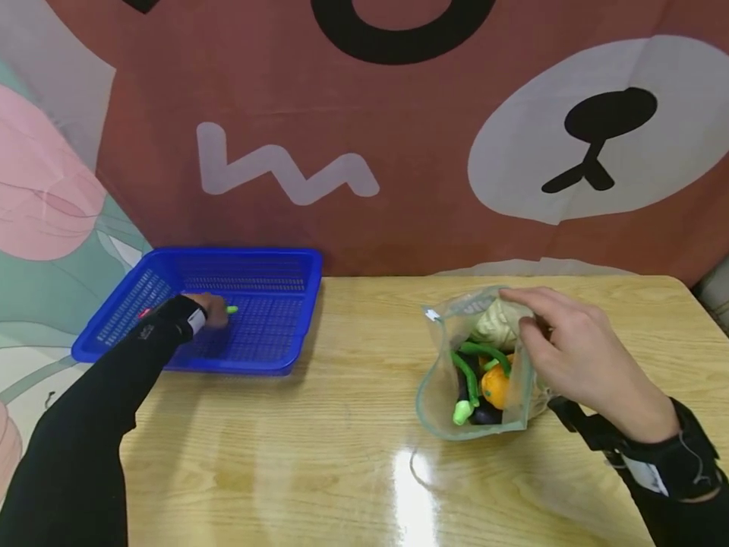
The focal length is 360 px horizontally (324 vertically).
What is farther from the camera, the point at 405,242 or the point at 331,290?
the point at 331,290

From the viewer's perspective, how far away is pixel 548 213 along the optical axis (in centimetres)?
57.5

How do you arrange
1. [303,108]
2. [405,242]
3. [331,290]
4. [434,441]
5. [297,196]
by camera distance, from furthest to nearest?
[331,290] → [405,242] → [297,196] → [434,441] → [303,108]

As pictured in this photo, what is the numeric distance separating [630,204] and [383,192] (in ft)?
1.248

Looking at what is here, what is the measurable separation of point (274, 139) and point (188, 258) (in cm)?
32.7

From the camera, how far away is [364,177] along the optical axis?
526 mm

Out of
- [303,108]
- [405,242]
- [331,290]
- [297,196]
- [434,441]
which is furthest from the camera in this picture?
[331,290]

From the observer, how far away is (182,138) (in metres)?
0.532

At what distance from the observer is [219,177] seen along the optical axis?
56.8 centimetres

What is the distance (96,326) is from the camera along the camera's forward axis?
56.8 cm

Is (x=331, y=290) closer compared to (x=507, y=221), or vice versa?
(x=507, y=221)

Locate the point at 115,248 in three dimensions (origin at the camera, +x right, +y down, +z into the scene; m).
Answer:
(-0.432, -0.048, 0.615)

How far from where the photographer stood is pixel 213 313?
0.561 metres

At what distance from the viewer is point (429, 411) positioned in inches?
15.68

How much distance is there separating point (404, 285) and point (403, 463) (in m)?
0.358

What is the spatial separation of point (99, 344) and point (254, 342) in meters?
0.233

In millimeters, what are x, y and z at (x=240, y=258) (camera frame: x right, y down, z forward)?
(-232, -32, 668)

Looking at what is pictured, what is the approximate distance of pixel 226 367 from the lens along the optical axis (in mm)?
535

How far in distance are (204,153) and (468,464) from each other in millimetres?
620

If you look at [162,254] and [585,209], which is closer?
[585,209]

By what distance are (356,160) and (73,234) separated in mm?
444

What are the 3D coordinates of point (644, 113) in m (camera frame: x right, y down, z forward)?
(0.350, -0.222, 0.453)

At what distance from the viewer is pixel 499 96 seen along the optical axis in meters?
0.436
